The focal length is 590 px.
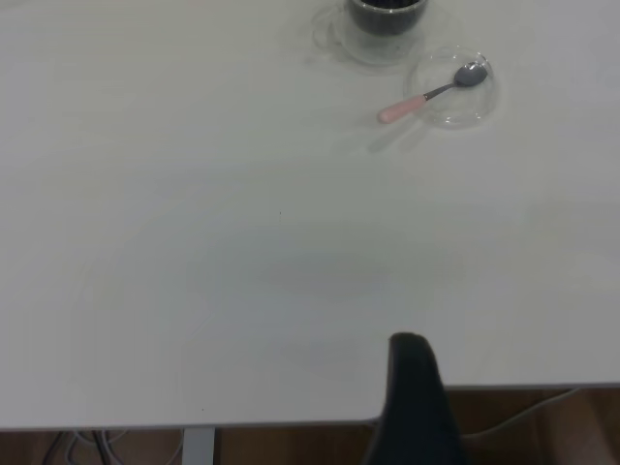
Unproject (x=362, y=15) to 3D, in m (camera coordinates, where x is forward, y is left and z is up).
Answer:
(0.541, -0.042, 0.203)

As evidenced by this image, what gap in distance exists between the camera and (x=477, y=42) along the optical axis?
0.605 m

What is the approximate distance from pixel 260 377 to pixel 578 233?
296mm

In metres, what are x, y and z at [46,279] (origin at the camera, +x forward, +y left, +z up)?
(0.501, 0.226, -0.034)

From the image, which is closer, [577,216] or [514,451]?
[577,216]

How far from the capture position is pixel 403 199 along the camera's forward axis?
53.1 centimetres

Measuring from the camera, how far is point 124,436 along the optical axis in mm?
1183

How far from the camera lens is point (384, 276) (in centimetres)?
49.9

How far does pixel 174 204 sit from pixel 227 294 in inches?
3.92

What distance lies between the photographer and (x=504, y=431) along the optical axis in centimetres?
118.3

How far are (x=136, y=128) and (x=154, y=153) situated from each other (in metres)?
0.035

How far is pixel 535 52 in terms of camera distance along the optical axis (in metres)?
0.598

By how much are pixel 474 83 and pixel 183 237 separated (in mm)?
314

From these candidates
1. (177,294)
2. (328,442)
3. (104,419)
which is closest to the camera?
(104,419)

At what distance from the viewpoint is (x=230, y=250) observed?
511mm

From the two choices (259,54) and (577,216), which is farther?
(259,54)

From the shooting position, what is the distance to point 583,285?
0.495 m

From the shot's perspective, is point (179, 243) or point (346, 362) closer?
point (346, 362)

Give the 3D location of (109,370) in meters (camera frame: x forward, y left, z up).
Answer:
(0.469, 0.162, -0.103)

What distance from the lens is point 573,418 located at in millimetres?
1192

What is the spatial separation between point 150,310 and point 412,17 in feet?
1.130

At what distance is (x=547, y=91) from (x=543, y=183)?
0.104 m

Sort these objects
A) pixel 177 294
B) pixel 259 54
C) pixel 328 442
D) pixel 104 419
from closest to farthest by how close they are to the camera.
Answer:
pixel 104 419
pixel 177 294
pixel 259 54
pixel 328 442
